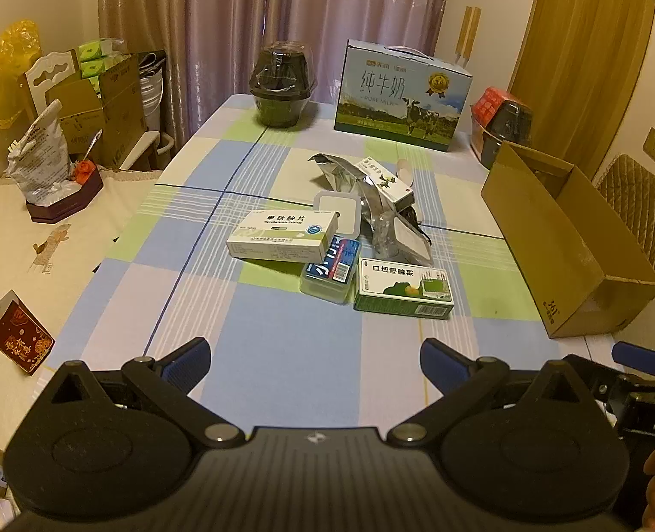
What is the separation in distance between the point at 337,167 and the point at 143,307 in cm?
32.8

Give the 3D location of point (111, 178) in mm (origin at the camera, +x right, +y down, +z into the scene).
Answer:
(-728, -295, 878)

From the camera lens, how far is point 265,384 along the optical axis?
0.281 m

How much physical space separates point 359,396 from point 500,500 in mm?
263

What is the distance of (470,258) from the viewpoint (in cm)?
44.6

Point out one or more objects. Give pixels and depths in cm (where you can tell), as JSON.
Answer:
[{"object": "square white lidded container", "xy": [338, 211]}, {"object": "open cardboard box", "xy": [562, 247], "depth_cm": 34.3}, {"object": "slim white box", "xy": [385, 178], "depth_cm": 48.0}, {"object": "blue-labelled clear case", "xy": [331, 269]}, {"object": "green box", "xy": [404, 292], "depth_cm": 34.2}, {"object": "white bag", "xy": [40, 157]}]

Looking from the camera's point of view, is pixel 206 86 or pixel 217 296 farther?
pixel 206 86

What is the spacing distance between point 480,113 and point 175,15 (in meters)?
1.412

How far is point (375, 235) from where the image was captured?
15.38 inches

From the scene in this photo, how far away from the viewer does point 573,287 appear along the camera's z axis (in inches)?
12.64

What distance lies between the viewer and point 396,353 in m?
0.323

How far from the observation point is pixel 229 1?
1.050m

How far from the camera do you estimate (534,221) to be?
408mm

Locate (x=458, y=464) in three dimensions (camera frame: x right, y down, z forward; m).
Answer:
(0.025, 0.037, 0.048)

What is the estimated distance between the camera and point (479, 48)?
802 mm

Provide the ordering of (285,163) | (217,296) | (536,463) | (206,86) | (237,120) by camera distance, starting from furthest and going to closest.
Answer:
(206,86) → (237,120) → (285,163) → (217,296) → (536,463)

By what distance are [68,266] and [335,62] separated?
1.382m

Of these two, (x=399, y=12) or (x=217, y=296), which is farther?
(x=399, y=12)
